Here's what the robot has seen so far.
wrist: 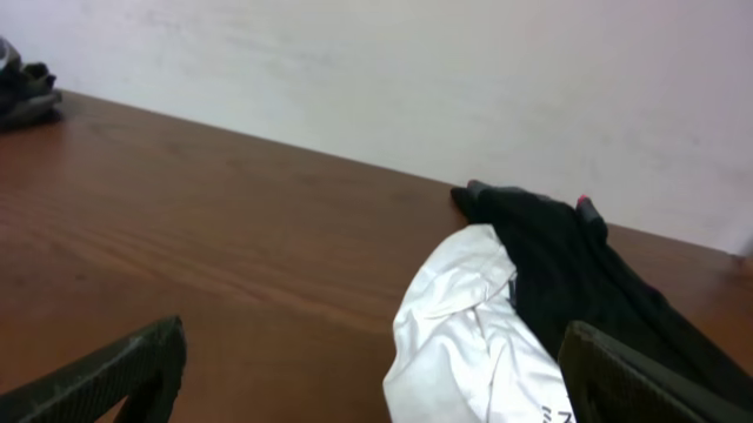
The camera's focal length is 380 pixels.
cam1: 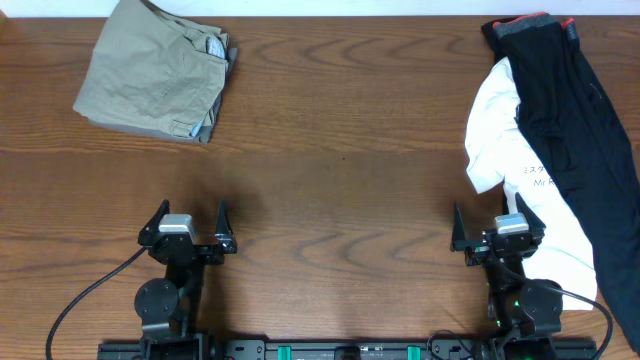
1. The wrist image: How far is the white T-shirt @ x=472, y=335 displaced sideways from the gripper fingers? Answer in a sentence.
The sideways correction needed to align the end effector with the white T-shirt @ x=472, y=335 is 3.1 inches right.
